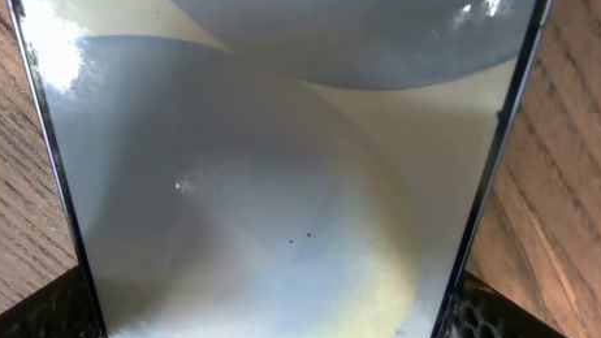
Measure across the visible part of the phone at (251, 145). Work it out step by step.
Real size ≈ 7.6 cm
Edges: (46, 141), (501, 152)
Size in pixels = sqrt((501 - 46)^2 + (152 - 141)^2) = 455 px
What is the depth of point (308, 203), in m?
0.07
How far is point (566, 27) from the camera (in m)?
0.07
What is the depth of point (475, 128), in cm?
6.8
